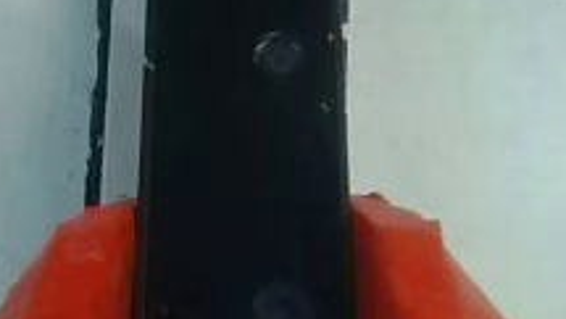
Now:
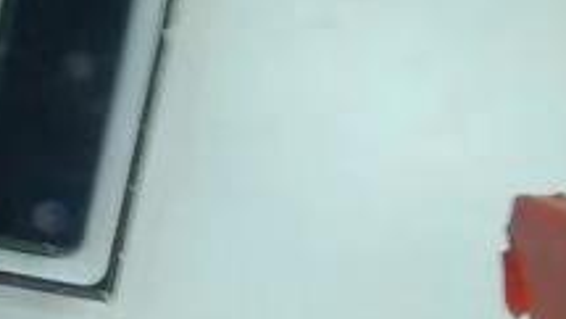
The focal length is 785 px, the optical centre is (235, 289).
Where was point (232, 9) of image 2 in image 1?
[413, 6]
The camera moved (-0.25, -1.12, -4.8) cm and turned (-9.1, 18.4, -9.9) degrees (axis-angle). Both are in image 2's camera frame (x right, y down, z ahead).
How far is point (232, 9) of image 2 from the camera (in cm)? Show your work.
In image 1: (413, 6)
Lens distortion: small
Without the rotation = (413, 6) rotated by (9.1, -18.4, 9.9) degrees = (221, -118)
Parallax in y = -118 - 9 = -127 px
Pixels from centre = -118 - 289 = -407 px
Depth = (focal length * move down - pixels from centre * move ahead) / parallax = (785 * (-1.12) - (-407) * (-4.8)) / (-127) = (-879.2 - 1953.6) / (-127) = -2832.8 / (-127) = 22.3 cm
